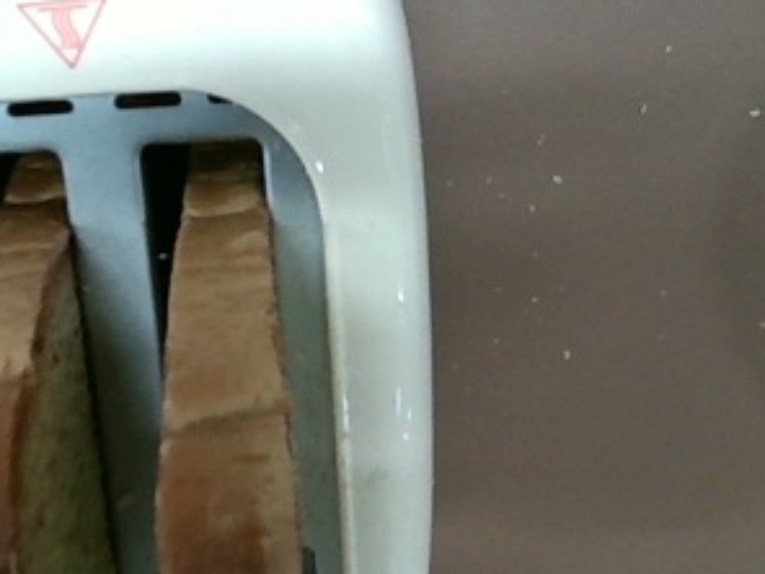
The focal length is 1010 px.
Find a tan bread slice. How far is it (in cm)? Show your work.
Position in the image: (228, 510)
Edge pixels: (163, 403), (287, 397)
Span in the image = sqrt((287 - 163)**2 + (403 - 397)**2) = 124 px
Physical span ~ 1.8 cm
Distance = focal length * physical span / span in the image = 1010 * 1.8 / 124 = 14.7 cm
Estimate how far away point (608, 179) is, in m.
0.36
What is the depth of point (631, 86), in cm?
35.4
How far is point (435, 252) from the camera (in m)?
0.37
